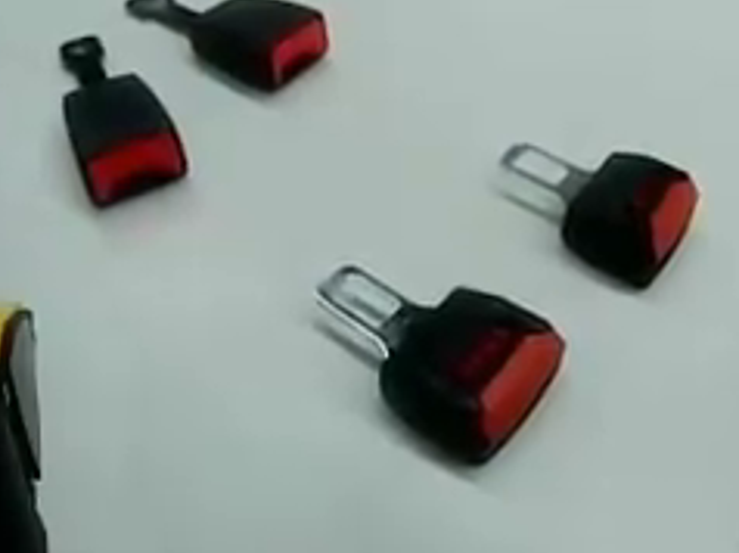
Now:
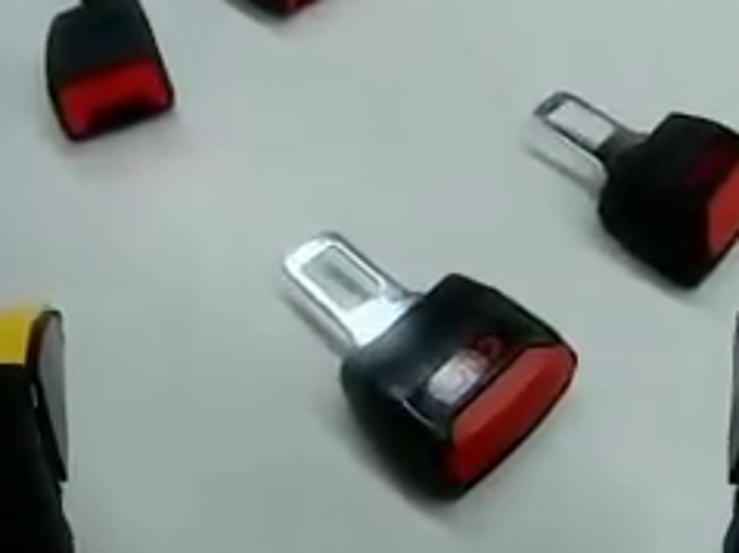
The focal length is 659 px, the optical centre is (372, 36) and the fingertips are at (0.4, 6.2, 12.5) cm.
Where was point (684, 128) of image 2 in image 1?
[625, 164]
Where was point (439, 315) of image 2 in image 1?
[456, 320]
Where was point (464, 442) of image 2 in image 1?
[490, 415]
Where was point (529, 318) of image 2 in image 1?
[528, 316]
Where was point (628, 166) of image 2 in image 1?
[584, 198]
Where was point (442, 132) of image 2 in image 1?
[423, 181]
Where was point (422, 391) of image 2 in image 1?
[453, 379]
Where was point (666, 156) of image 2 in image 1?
[614, 188]
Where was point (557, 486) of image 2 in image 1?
[560, 449]
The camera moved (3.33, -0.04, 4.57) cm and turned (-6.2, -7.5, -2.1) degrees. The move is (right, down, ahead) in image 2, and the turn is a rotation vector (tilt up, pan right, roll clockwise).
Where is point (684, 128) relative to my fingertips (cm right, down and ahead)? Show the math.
In image 1: (625, 164)
Lens distortion: too large to triangulate
Depth ≈ 20.6 cm
Right of the camera ≈ 10.7 cm
Down from the camera ≈ 3.2 cm
From the fingertips = (right, down, depth) − fingertips = (10.7, 3.2, 20.6) − (0.4, 6.2, 12.5) = (10.3, -3.0, 8.1) cm
Between the fingers? no
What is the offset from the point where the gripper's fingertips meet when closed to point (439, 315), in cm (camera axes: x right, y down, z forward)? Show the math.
In image 1: (456, 320)
Lens distortion: significant, but it mostly cancels in the depth
Without the rotation = (456, 320) rotated by (6.2, 7.5, 2.1) degrees = (531, 249)
Shift in x = 531 − 439 = 92 px
Pixels from centre = 531 − 372 = 159 px
Depth = (focal length × move right − pixels from centre × move ahead) / shift = (659 × 3.33 − 159 × 4.57) / 92 = (2194.47 − 726.63) / 92 = 1467.84 / 92 = 16.0 cm
Right of the camera ≈ 1.7 cm
Down from the camera ≈ 7.2 cm
From the fingertips = (right, down, depth) − fingertips = (1.7, 7.2, 16.0) − (0.4, 6.2, 12.5) = (1.3, 1.0, 3.5) cm
Between the fingers? no
